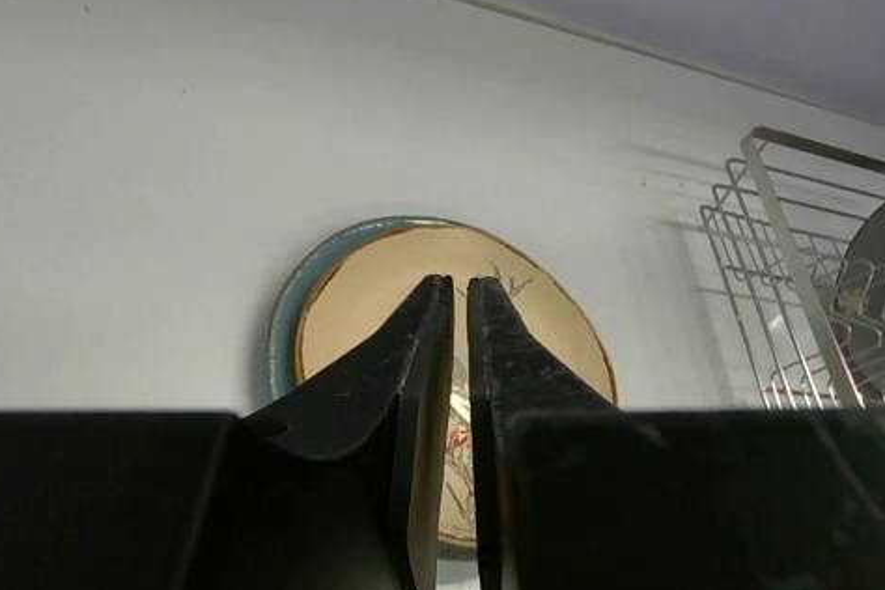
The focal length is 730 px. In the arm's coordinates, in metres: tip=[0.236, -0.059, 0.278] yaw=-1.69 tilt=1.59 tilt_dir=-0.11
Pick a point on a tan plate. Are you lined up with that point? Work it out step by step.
Tan plate: at (359, 292)
Where the gripper would land if lowered straight down: (245, 587)
Gap right in the picture ≈ 0.030 m
Gap up in the picture ≈ 0.155 m
Picture right, in the arm's axes = (cos(yaw), sin(yaw)) = (cos(-1.69), sin(-1.69)) = (-0.119, -0.993)
Picture up, in the arm's axes = (-sin(yaw), cos(yaw)) = (0.993, -0.119)
Move = gap right * picture right + gap up * picture up = 0.030 * (-0.119, -0.993) + 0.155 * (0.993, -0.119) = (0.150, -0.048) m
Target = tip + move = (0.236, -0.059) + (0.150, -0.048) = (0.386, -0.107) m
Distance to move = sqrt(0.150^2 + (-0.048)^2) = 0.157 m
Lined up (within 0.02 m)? 0.157 >= 0.02, so no
